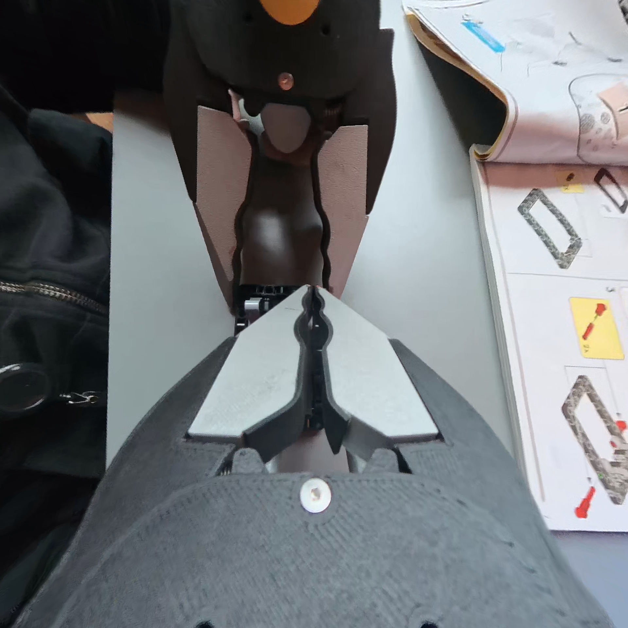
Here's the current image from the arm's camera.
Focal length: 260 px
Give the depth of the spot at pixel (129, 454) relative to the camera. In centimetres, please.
Depth: 6.0 centimetres.
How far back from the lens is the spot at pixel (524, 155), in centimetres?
Depth: 19.6 centimetres.
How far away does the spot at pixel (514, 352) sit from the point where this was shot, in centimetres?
Around 17.2 centimetres.
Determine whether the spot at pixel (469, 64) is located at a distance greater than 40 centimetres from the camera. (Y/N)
N.
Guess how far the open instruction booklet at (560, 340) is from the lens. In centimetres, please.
Looks like 17.6 centimetres.
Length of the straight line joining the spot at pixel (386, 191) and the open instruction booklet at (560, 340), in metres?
Straight line: 0.160 metres.
